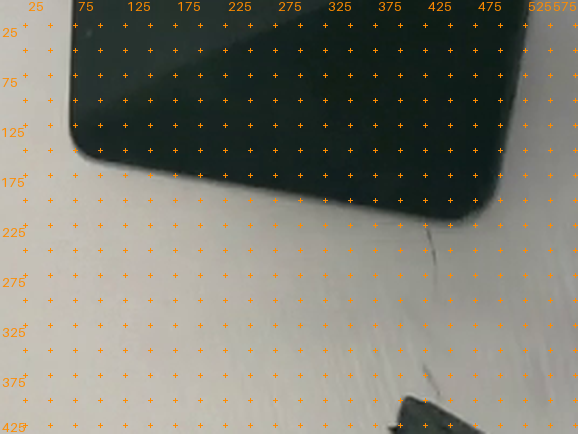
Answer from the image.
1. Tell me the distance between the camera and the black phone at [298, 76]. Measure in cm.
25.8 cm
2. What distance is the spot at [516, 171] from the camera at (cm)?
23.5 cm
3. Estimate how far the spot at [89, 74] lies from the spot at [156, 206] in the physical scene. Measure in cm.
5.0 cm
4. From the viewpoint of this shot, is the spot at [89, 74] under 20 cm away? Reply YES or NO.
NO
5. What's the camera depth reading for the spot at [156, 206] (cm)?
29.3 cm
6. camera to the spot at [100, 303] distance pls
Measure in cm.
31.0 cm
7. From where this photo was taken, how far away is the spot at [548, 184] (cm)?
23.1 cm
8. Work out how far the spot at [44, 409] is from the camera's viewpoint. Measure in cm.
33.2 cm
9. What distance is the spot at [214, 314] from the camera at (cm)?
28.6 cm
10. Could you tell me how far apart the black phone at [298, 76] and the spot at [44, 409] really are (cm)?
17.4 cm
